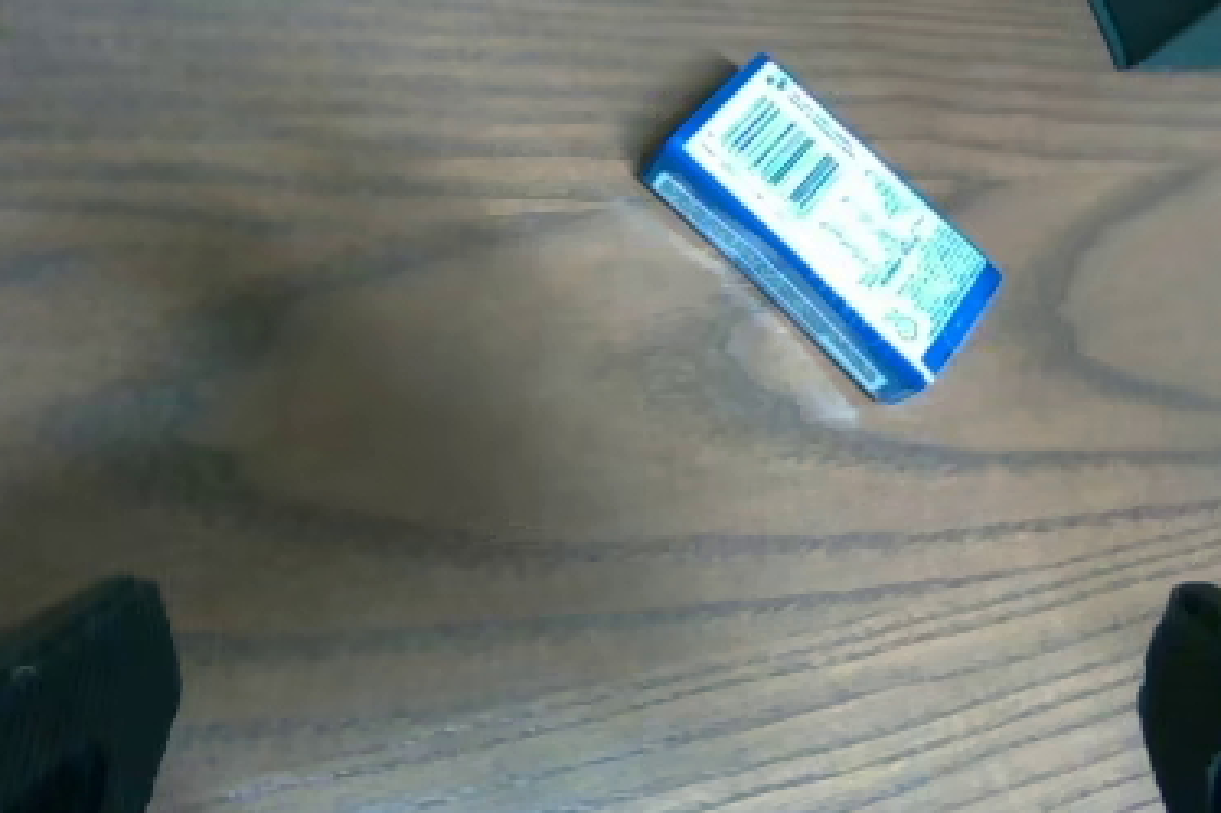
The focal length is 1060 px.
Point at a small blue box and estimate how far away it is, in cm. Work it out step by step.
Location: (768, 177)
Endpoints: (700, 111), (955, 350)
Apparent span = sqrt((955 - 700)**2 + (350 - 111)**2) = 349 px
Actual span ~ 7.5 cm
Distance = focal length * actual span / apparent span = 1060 * 7.5 / 349 = 22.8 cm
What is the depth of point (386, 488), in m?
0.198
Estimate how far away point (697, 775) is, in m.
0.198
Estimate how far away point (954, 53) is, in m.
0.294
